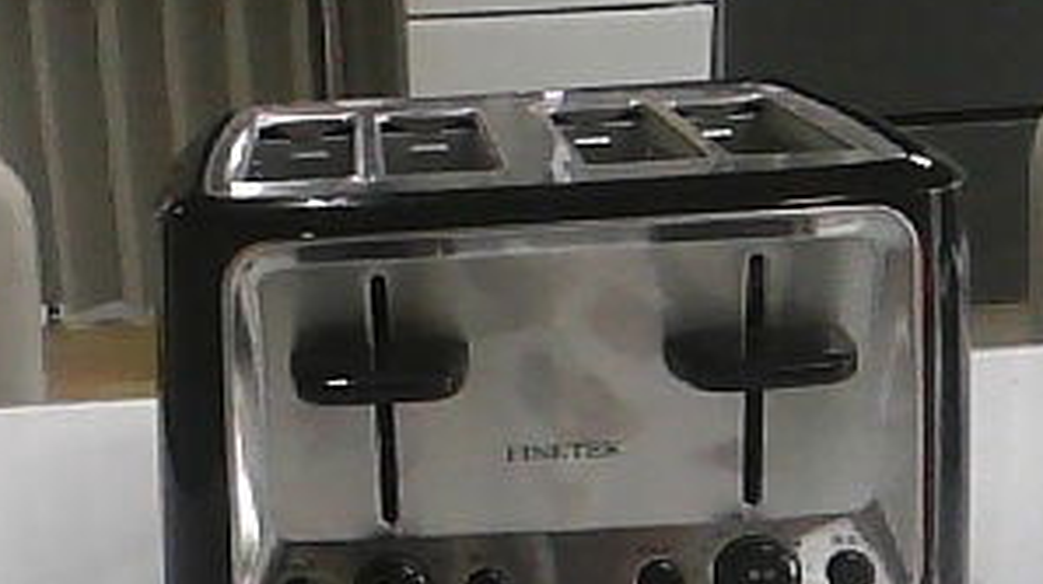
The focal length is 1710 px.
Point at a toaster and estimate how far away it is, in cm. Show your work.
Location: (561, 389)
Opposite edges: (163, 405), (964, 377)
Size in the image = √((964 - 163)² + (405 - 377)²) = 801 px
Physical size ≈ 24.6 cm
Distance from the camera = focal length × physical size / size in the image = 1710 × 24.6 / 801 = 52.5 cm
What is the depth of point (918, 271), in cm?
51.3
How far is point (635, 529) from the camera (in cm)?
54.3
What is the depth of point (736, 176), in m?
0.514
